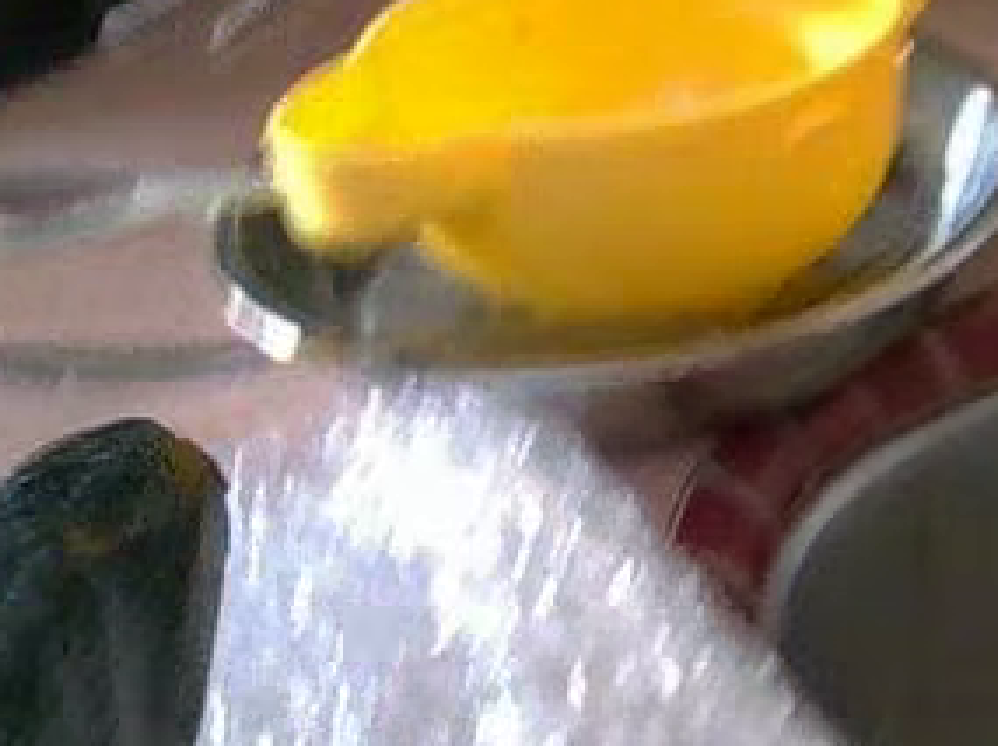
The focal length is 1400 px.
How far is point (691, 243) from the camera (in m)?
0.246
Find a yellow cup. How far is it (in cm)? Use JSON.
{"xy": [628, 124], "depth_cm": 22.9}
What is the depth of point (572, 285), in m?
0.249
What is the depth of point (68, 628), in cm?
7.2
